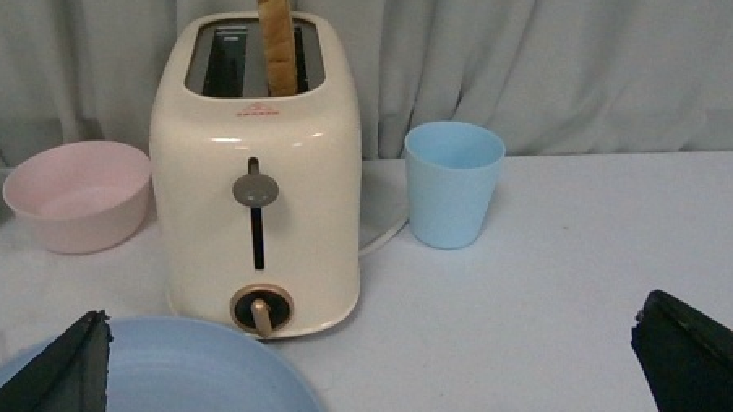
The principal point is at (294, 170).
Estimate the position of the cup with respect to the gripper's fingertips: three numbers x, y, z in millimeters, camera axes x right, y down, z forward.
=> (116, 3, 390)
